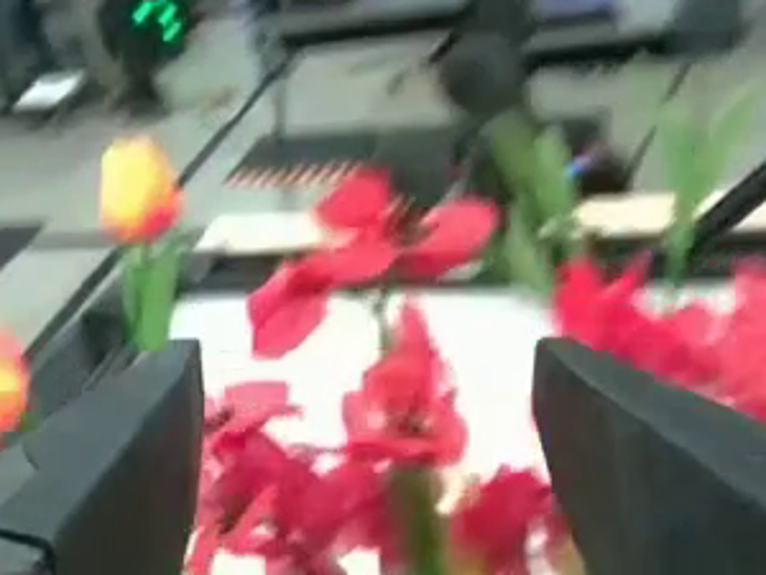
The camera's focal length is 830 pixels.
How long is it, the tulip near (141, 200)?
Maybe 2.0 inches.
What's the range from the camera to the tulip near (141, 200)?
The depth is 14.8 inches.
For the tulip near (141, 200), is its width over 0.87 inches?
yes
